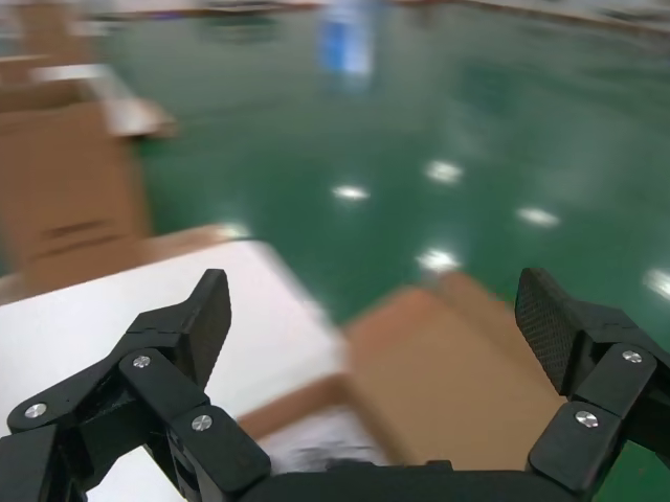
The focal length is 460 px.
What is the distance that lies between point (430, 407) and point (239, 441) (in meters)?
0.489

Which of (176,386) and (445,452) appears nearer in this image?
(176,386)

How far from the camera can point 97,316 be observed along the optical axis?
2.514 ft

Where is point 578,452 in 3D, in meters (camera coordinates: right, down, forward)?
(0.039, 0.033, 0.072)

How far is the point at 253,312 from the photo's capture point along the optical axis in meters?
0.760

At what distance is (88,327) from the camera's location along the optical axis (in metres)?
0.746

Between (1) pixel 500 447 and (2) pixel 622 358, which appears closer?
(2) pixel 622 358

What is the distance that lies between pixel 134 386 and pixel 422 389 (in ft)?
1.612

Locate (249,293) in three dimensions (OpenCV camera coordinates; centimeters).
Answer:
(-14.6, 7.3, 79.4)

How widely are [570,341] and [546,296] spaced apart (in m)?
0.018

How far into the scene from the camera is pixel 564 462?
7.0cm

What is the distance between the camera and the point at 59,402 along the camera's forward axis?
91 mm

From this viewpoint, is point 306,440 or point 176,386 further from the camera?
point 306,440

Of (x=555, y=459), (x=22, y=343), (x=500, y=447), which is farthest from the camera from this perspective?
(x=22, y=343)

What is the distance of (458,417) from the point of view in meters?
0.510

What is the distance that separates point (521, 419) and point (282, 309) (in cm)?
40.8

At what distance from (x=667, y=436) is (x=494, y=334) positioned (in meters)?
0.521

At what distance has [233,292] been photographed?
80.0 cm

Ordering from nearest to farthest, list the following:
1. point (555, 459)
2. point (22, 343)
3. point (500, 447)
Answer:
point (555, 459) < point (500, 447) < point (22, 343)

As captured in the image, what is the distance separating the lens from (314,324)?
0.735 meters

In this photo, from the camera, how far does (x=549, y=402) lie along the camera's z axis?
20.11 inches

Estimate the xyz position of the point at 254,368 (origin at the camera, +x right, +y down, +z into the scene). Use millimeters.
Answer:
(-116, 171, 666)

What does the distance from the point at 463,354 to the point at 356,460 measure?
0.185m
